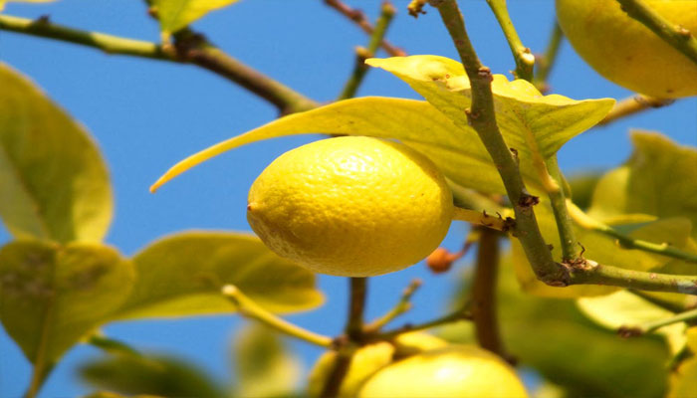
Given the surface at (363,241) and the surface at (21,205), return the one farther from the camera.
The surface at (21,205)
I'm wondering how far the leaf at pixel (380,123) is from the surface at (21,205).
9.1 inches
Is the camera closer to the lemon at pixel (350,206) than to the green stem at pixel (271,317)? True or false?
True
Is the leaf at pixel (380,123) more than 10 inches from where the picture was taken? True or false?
True
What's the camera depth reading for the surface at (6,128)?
24.2 inches
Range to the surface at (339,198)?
16.8 inches
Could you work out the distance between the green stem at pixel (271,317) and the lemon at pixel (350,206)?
7.3 inches
